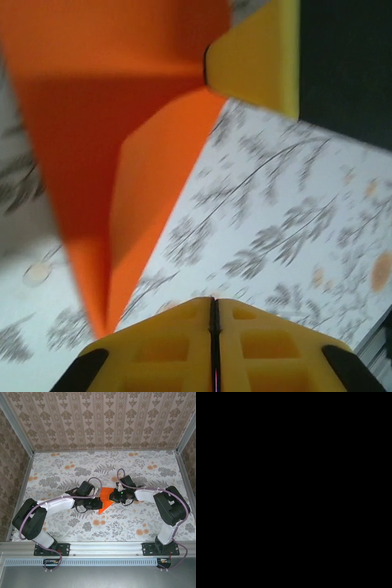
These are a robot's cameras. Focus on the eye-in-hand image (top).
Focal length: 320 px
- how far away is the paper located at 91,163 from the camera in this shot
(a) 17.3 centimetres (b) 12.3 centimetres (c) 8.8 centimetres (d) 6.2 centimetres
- (b) 12.3 centimetres
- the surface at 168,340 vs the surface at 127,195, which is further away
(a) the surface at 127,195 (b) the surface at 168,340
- (a) the surface at 127,195
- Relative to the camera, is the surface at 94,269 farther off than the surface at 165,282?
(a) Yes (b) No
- (b) No
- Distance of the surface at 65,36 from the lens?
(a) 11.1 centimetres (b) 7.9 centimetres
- (a) 11.1 centimetres
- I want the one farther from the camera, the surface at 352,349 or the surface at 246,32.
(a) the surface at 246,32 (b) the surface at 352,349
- (b) the surface at 352,349
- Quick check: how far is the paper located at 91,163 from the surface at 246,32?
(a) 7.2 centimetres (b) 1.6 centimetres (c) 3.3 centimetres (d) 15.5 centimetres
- (a) 7.2 centimetres
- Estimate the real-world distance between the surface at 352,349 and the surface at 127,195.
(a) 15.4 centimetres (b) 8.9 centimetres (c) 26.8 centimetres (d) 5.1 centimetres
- (c) 26.8 centimetres
